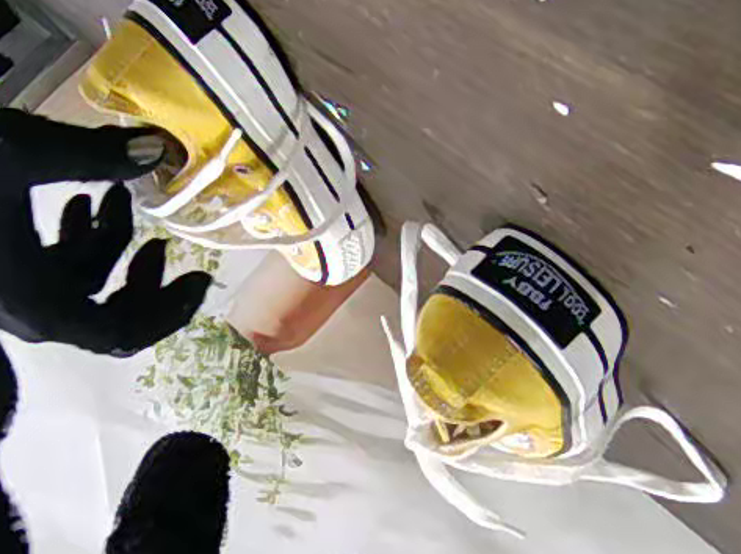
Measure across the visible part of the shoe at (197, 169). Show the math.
True size ≈ 9.2 cm
Edge pixels: (142, 212), (300, 91)
Size in pixels = √((300 − 142)² + (212 − 91)²) = 199 px
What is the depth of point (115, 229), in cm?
39.5
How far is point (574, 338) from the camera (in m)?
0.285
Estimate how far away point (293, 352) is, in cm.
65.0
